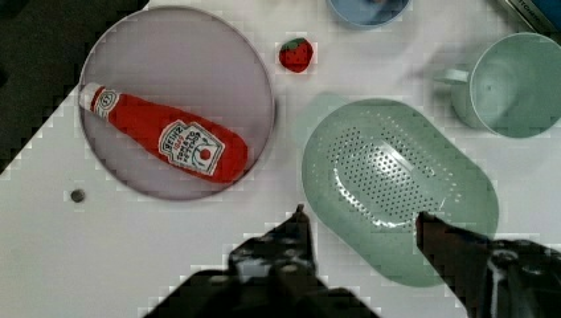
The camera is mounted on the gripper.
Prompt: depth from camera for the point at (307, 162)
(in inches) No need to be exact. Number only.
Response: 20

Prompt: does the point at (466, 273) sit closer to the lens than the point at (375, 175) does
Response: Yes

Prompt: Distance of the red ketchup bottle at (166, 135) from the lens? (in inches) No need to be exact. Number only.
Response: 19

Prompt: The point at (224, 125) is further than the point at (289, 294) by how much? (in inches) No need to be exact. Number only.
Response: 18

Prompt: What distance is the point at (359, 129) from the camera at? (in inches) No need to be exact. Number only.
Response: 20

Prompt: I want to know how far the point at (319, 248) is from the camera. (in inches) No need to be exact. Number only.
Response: 22

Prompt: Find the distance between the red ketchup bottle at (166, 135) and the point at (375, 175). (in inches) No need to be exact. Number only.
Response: 10

